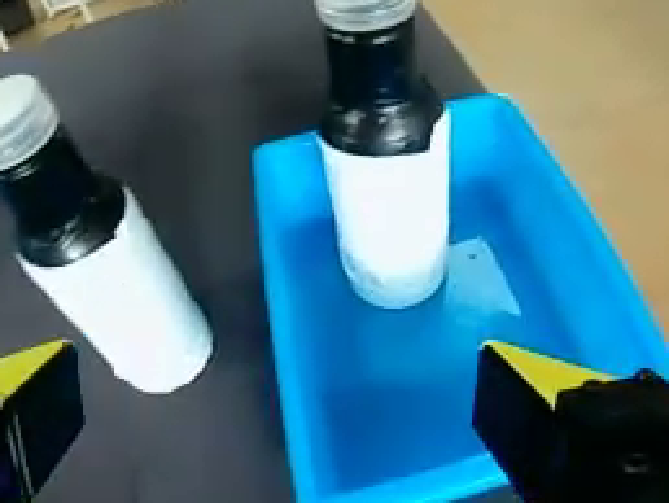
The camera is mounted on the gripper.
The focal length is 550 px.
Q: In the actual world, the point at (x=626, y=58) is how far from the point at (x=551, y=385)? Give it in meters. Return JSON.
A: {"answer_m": 2.00}
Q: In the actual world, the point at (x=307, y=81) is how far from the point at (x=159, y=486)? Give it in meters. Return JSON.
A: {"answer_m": 0.37}
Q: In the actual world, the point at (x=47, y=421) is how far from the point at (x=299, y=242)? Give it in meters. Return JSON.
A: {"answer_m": 0.28}
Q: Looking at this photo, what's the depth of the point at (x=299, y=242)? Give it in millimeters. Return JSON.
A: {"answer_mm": 368}
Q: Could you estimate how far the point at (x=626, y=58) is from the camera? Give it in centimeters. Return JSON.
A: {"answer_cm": 167}
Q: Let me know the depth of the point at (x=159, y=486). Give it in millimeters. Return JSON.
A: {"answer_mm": 279}
